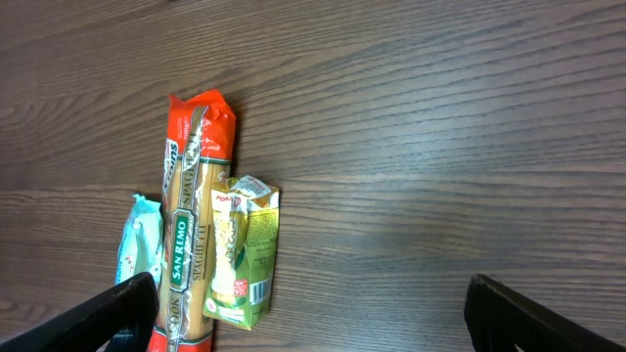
Can you tell how far the green packet at pixel x=245, y=199 is from the camera? [cm] No need to be exact. Don't use digits. Twenty-eight centimetres
how far left-right is the green packet at pixel x=245, y=199 relative to the hand
[cm] No need to be exact. Don't use digits. Six centimetres left
